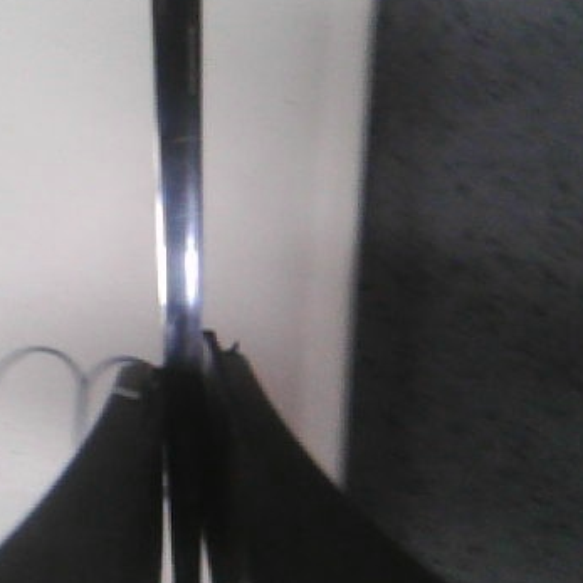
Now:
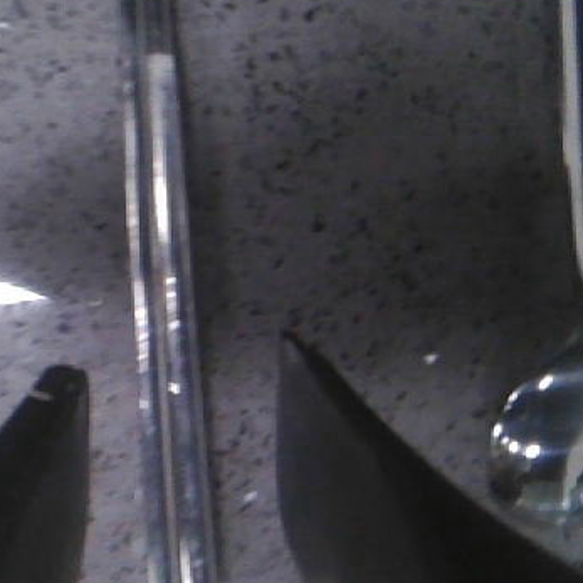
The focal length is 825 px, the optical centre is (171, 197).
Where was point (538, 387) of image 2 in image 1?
out of view
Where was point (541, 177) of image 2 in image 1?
out of view
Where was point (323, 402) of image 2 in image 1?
on the gripper
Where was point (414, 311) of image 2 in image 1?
out of view
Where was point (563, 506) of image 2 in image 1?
out of view
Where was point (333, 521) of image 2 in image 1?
on the gripper
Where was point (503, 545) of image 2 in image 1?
on the gripper
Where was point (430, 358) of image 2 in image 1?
out of view
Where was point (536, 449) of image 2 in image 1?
out of view
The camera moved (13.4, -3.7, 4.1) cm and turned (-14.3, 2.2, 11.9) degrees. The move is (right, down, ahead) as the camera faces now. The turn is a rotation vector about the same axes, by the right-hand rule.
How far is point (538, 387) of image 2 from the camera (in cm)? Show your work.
In image 1: out of view, so can't triangulate
Depth by eye ≈ 17.0 cm
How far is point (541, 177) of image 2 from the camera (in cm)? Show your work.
In image 1: out of view, so can't triangulate
Depth by eye ≈ 16.4 cm
